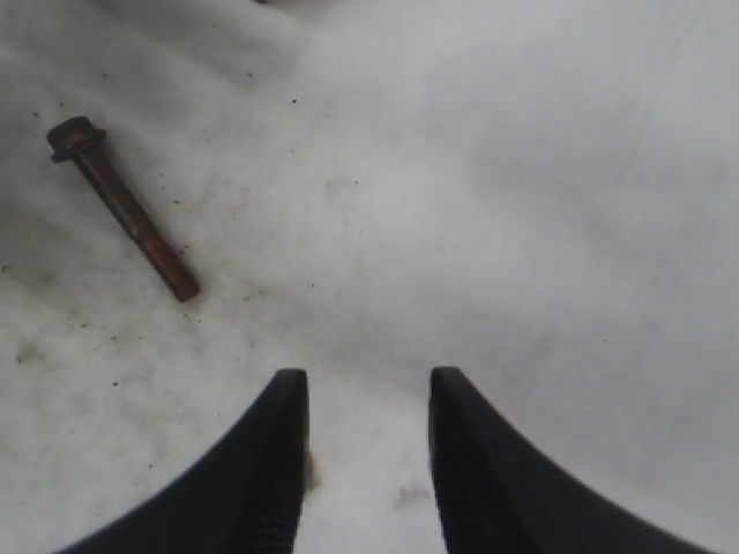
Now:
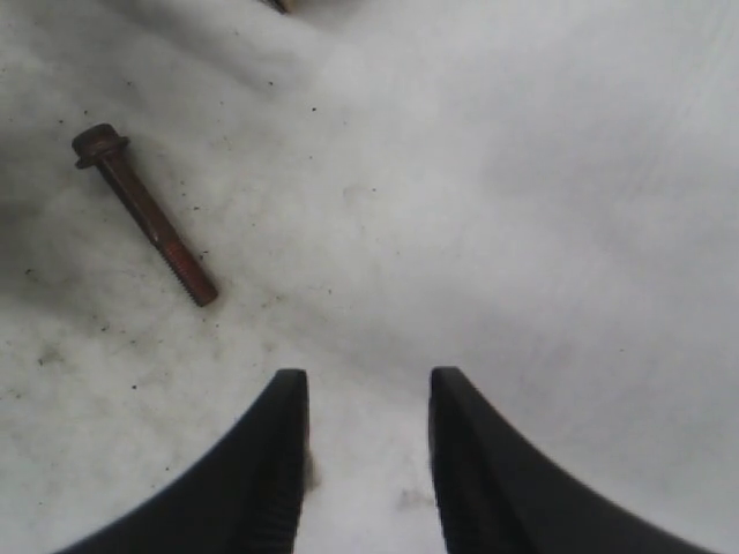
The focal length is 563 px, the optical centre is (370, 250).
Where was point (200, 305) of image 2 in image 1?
[181, 300]
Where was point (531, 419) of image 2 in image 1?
[516, 411]
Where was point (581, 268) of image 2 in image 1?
[564, 259]
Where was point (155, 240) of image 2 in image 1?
[134, 235]
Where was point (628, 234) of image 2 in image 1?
[611, 225]
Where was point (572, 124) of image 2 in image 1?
[554, 115]
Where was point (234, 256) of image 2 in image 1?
[216, 251]
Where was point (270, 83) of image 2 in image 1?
[249, 75]
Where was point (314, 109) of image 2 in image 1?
[295, 100]
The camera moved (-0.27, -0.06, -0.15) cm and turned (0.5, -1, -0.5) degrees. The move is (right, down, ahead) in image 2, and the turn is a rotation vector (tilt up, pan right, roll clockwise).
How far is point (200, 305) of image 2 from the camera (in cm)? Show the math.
Match in image 1: (181, 300)
Lens distortion: small
With the camera's turn undone = (181, 300) rotated by (-0.5, 1, 0.5) degrees = (191, 303)
Disparity in x = 191 - 200 = -9 px, too small to triangulate
Depth by eye ≈ 22.2 cm
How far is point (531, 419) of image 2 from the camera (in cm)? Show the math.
Match in image 1: (516, 411)
Lens distortion: small
With the camera's turn undone = (516, 411) rotated by (-0.5, 1, 0.5) degrees = (525, 418)
Disparity in x = 525 - 531 = -6 px, too small to triangulate
Depth by eye ≈ 23.6 cm
